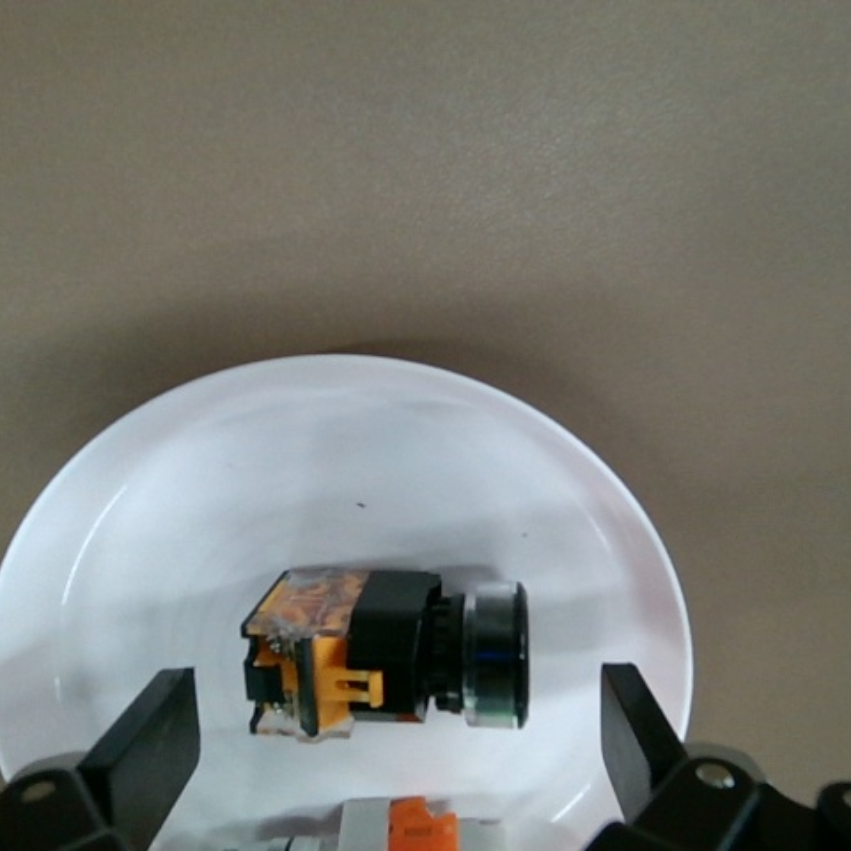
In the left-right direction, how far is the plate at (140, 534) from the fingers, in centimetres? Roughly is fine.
7 to the left
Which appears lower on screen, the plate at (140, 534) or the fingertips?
the fingertips
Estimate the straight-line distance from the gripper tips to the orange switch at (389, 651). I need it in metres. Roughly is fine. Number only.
0.01
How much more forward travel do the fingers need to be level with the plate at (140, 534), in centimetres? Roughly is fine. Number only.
2
